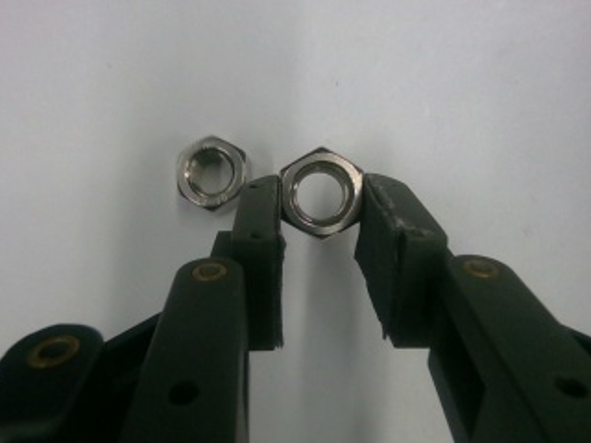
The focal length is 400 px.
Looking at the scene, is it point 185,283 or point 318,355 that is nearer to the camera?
point 185,283

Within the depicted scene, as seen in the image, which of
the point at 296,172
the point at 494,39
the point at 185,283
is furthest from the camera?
the point at 494,39

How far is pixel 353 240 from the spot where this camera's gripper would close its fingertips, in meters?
0.017

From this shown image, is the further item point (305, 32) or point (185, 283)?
point (305, 32)

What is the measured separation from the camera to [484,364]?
57mm

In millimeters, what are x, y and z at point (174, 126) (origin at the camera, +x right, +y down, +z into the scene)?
(-40, -31, 132)

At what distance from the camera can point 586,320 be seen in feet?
0.399

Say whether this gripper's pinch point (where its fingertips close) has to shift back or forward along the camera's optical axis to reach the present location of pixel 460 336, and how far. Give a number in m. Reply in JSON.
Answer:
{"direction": "back", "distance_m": 0.045}

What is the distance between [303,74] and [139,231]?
0.243 feet

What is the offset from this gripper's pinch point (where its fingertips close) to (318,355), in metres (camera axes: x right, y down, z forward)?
(-0.001, 0.035, 0.011)

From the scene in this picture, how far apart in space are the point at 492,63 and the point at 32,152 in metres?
0.156

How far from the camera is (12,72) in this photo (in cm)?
13.7

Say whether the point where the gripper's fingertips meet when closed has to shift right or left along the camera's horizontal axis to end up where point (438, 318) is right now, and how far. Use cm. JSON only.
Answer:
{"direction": "right", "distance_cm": 1.9}

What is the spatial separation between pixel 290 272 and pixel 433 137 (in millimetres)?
63

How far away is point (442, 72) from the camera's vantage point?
0.131m

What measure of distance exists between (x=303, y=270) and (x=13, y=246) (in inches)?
3.75

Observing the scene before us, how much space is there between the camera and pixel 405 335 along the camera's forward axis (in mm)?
82

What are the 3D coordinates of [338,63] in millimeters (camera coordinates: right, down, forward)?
(14, -52, 132)

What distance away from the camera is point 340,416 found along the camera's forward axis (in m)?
0.121

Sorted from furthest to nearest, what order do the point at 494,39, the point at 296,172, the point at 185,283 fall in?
the point at 494,39
the point at 296,172
the point at 185,283

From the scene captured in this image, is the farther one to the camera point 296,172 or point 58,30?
point 58,30

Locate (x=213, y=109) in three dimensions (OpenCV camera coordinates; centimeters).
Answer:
(-2.7, -3.7, 13.2)

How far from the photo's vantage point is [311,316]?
0.124 m

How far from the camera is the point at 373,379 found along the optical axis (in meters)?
0.122

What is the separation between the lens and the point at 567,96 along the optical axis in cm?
12.9

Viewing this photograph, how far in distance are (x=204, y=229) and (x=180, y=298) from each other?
6.4 centimetres

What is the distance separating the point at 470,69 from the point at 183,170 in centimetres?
9.7
